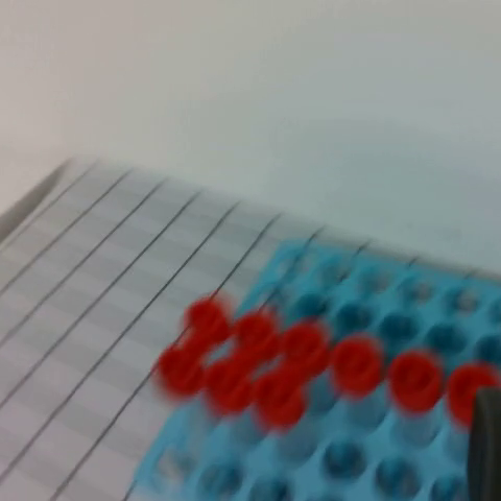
Does the cap located at (415, 373) surpass 1 cm in width? (yes/no)
Answer:
yes
